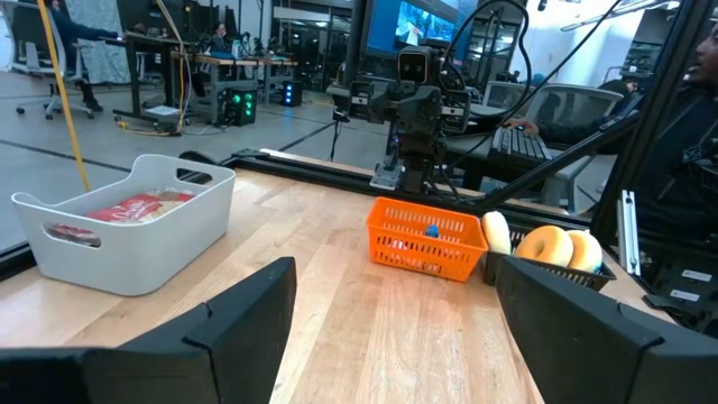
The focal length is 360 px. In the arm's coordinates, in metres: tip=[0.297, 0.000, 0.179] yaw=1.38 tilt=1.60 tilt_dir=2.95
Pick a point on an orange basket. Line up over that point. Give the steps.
Orange basket: pixel (405, 260)
Going straight down, the gripper lands: below the picture
Gap right in the picture ≈ 0.071 m
Gap up in the picture ≈ 0.324 m
Picture right, in the arm's axes = (cos(yaw), sin(yaw)) = (cos(1.38), sin(1.38)) = (0.190, 0.982)
Picture up, in the arm's axes = (-sin(yaw), cos(yaw)) = (-0.982, 0.190)
Move = gap right * picture right + gap up * picture up = 0.071 * (0.190, 0.982) + 0.324 * (-0.982, 0.190) = (-0.305, 0.131) m
New position = tip + move = (0.297, 0.000) + (-0.305, 0.131) = (-0.008, 0.131) m
Length of the move = sqrt((-0.305)^2 + 0.131^2) = 0.332 m
Lined up before moving (within 0.02 m)? 0.332 >= 0.02, so no
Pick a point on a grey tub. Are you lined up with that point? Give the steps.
Grey tub: pixel (147, 242)
Going straight down, the gripper lands: below the picture
Gap right in the picture ≈ -0.191 m
Gap up in the picture ≈ 0.205 m
Picture right, in the arm's axes = (cos(yaw), sin(yaw)) = (cos(1.38), sin(1.38)) = (0.190, 0.982)
Picture up, in the arm's axes = (-sin(yaw), cos(yaw)) = (-0.982, 0.190)
Move = gap right * picture right + gap up * picture up = -0.191 * (0.190, 0.982) + 0.205 * (-0.982, 0.190) = (-0.238, -0.149) m
New position = tip + move = (0.297, 0.000) + (-0.238, -0.149) = (0.059, -0.149) m
Length of the move = sqrt((-0.238)^2 + (-0.149)^2) = 0.281 m
Lined up (within 0.02 m)? 0.281 >= 0.02, so no
